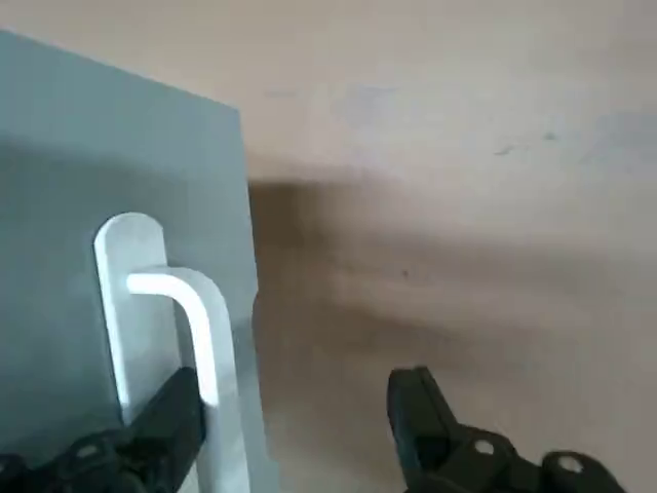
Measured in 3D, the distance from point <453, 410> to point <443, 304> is 10.3 cm.
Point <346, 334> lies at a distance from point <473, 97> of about 24.3 cm.
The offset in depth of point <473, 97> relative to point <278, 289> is -8.7 cm.
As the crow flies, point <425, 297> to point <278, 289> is 14.8 cm.
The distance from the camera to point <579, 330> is 32.6 cm.
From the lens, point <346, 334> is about 39.5 cm away.
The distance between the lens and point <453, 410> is 37.2 cm.
